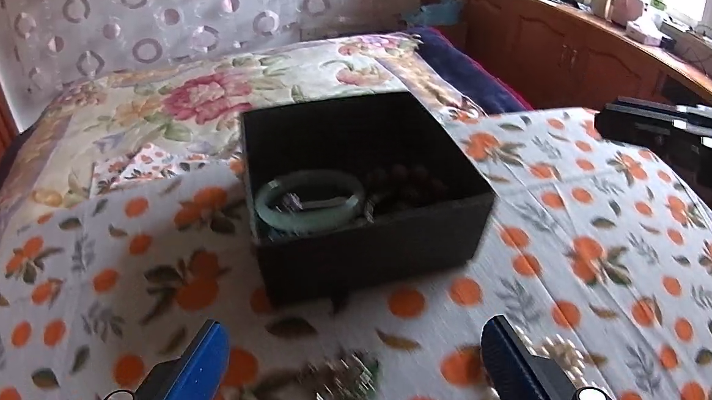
[request] Looking at the black open box at 376,248, how wide is it in millimetres? Just the number.
[reply] 139
[request] How far back from the lens is the small green-and-silver brooch at 342,379 in millimetres? Just the number.
[reply] 175
[request] Camera-to-black open box at 376,248 range in millimetres? Just the number.
[reply] 186
